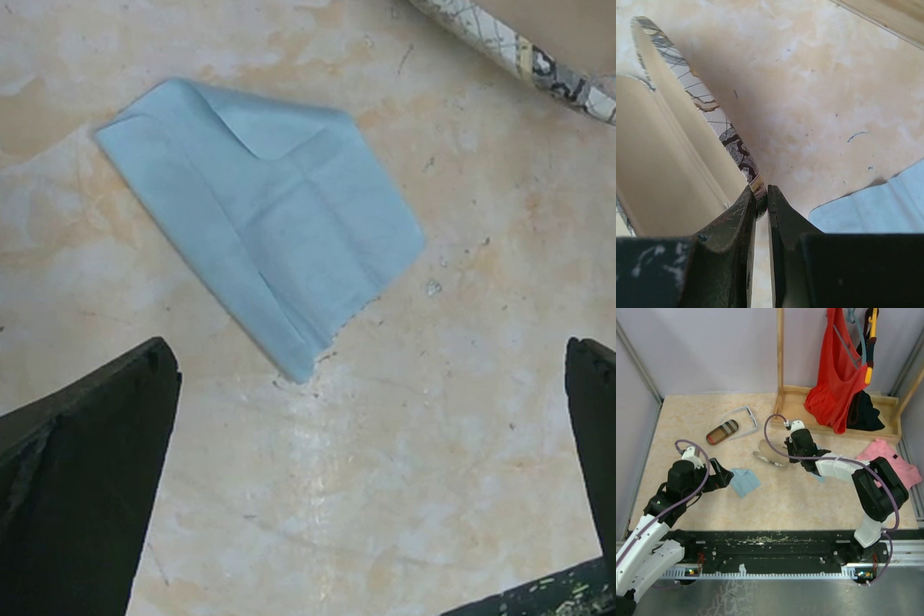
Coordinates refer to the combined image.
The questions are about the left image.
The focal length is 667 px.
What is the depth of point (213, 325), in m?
0.289
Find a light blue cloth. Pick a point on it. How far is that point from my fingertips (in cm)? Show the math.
Where the fingertips would meet: pixel (371, 357), depth ≈ 14.9 cm
Light blue cloth: pixel (264, 213), depth ≈ 30.3 cm
Ahead = object depth - fingertip depth = 30.3 - 14.9 = 15.4 cm
Right of the fingertips ≈ -4.8 cm
Down from the fingertips ≈ -4.6 cm
Total distance = sqrt(ahead^2 + right^2 + down^2) = sqrt(15.4^2 + (-4.8)^2 + (-4.6)^2) = 16.8 cm
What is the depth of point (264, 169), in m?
0.304
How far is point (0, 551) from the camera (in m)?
0.080
